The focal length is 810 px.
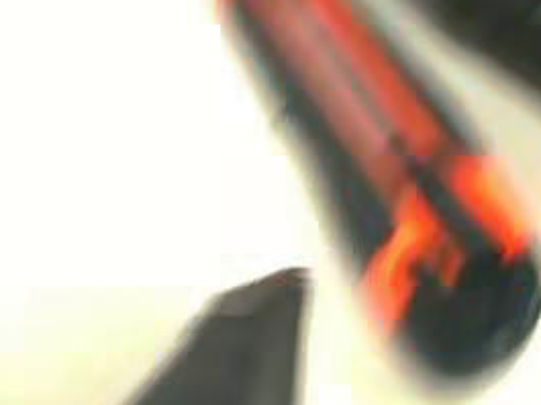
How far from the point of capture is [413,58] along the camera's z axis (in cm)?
20.8

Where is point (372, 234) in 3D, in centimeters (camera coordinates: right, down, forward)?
(2.1, 0.7, 17.0)

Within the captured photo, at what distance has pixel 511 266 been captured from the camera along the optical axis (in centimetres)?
16.1

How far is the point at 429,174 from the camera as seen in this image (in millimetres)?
171

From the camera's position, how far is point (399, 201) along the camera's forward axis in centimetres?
17.0

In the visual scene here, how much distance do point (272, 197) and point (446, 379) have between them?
53 millimetres

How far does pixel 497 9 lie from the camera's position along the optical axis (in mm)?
198

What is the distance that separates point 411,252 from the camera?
6.50 inches

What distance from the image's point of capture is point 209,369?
76 mm

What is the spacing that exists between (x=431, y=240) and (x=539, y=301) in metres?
0.026

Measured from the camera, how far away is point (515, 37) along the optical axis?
0.199 m

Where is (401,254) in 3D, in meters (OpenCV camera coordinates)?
(0.027, 0.011, 0.166)

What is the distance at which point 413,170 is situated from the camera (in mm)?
172

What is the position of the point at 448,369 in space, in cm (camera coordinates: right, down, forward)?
(3.5, 3.3, 15.8)

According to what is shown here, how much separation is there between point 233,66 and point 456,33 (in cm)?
6.2
